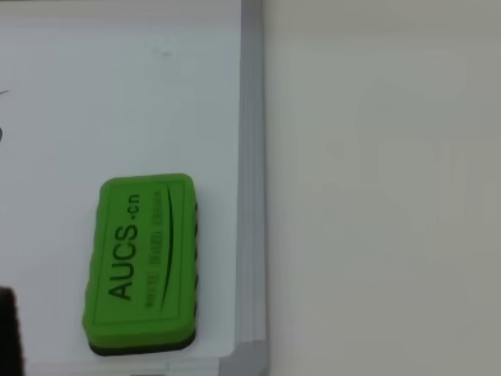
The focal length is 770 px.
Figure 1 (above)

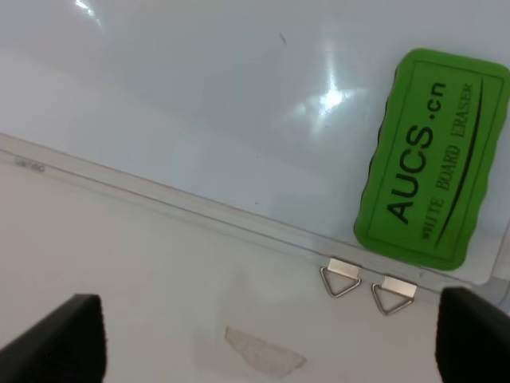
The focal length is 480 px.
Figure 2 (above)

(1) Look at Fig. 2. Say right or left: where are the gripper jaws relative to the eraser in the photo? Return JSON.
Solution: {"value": "left"}
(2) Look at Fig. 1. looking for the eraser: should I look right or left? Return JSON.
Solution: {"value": "left"}
